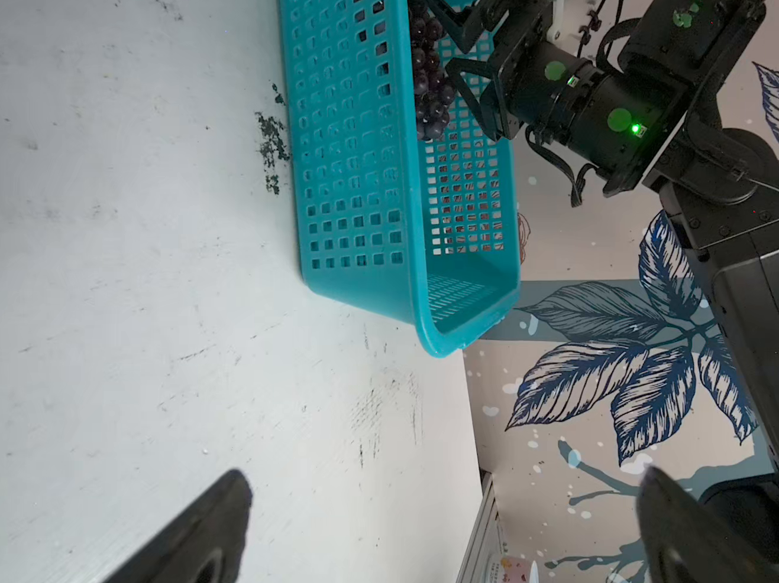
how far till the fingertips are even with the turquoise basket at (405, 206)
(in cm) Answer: 12.6 centimetres
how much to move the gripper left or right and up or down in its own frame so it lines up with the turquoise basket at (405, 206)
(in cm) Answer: left 1.8 centimetres, up 2.0 centimetres
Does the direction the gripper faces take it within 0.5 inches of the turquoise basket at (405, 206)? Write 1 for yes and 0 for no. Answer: 0
